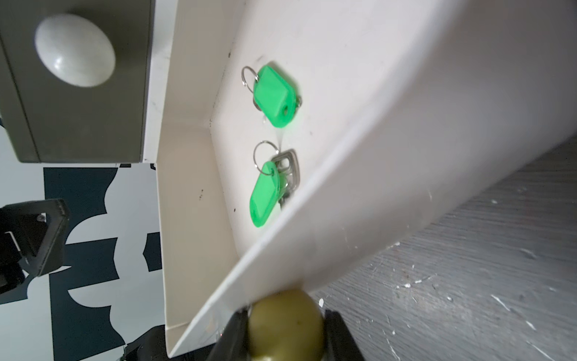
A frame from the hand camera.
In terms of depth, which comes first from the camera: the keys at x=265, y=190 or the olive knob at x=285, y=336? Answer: the olive knob
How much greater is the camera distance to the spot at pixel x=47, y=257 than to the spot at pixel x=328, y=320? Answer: 13.1 cm
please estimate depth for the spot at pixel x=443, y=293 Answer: 15.4 cm
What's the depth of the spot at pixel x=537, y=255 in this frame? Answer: 11.8 cm
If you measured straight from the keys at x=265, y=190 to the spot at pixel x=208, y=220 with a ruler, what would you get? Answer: 6.7 cm
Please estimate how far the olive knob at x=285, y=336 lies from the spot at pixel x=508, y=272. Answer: 12.6 cm
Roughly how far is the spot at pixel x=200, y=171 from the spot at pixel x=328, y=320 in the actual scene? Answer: 16.7 cm
